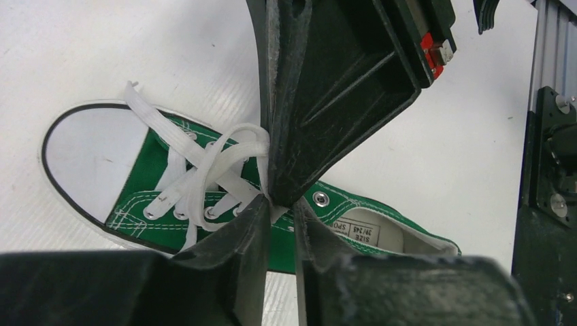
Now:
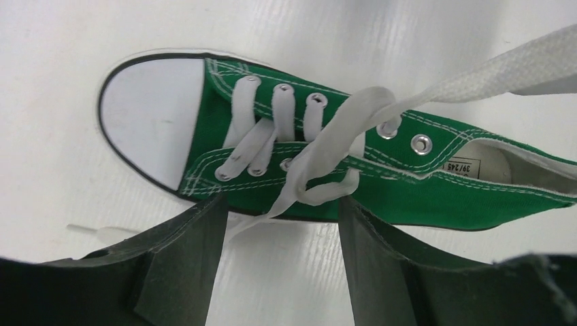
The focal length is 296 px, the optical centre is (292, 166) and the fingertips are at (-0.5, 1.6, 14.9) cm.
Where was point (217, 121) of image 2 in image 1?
[153, 166]
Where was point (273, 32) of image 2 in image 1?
[224, 102]
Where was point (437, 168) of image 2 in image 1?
[333, 221]
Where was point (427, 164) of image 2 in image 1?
[325, 216]
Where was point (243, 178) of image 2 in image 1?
[168, 219]
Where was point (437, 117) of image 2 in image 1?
[335, 187]
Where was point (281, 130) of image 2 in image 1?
[206, 180]
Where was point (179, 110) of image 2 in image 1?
[121, 152]
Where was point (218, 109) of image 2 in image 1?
[156, 155]
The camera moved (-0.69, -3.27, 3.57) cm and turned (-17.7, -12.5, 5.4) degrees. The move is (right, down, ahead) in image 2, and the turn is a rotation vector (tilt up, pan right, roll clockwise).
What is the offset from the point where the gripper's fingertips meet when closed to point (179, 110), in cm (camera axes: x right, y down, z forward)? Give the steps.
Match in image 1: (121, 152)
Lens distortion: small
With the camera's turn undone = (121, 152) rotated by (17.7, 12.5, -5.4) degrees = (188, 75)
Disparity in y = 75 − 110 = -35 px
Pixels from centre = 75 − 166 = -91 px
Depth = (focal length × move down − pixels from centre × move ahead) ÷ disparity = (296 × (-3.27) − (-91) × 3.57) ÷ (-35) = (-967.92 − (-324.87)) ÷ (-35) = -643.05 ÷ (-35) = 18.4 cm
Right of the camera = (x − centre x) × depth ÷ focal length = (179 − 292) × 18.4 ÷ 296 = -7.0 cm
Down from the camera = (y − centre y) × depth ÷ focal length = (110 − 166) × 18.4 ÷ 296 = -3.5 cm
From the fingertips = (right, down, depth) − fingertips = (-7.0, -3.5, 18.4) − (-0.5, 1.6, 14.9) = (-6.5, -5.1, 3.5) cm
Would the fingertips close on that exact spot? no
